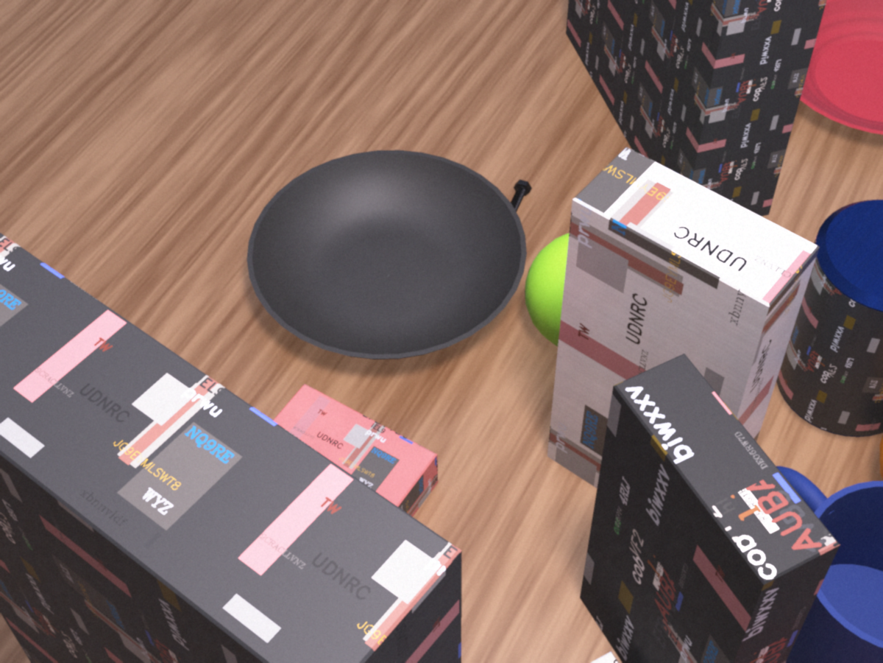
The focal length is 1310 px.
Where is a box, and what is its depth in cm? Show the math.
Location: (668, 299)
Endpoints: (562, 302), (779, 372)
Size in the image = √((779 − 562)² + (372 − 302)²) = 228 px
Actual size ≈ 9.9 cm
Depth = focal length × actual size / size in the image = 1310 × 9.9 / 228 = 56.9 cm
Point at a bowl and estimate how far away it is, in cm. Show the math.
Location: (386, 254)
Endpoints: (247, 254), (526, 254)
Size in the image = 526 − 247 = 279 px
Actual size ≈ 15.7 cm
Depth = focal length × actual size / size in the image = 1310 × 15.7 / 279 = 73.7 cm
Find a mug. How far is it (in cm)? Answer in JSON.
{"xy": [845, 577], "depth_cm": 63.5}
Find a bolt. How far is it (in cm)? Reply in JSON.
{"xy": [520, 193], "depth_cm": 79.4}
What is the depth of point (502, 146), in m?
0.83
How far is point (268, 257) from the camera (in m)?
0.75
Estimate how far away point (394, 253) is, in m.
0.77
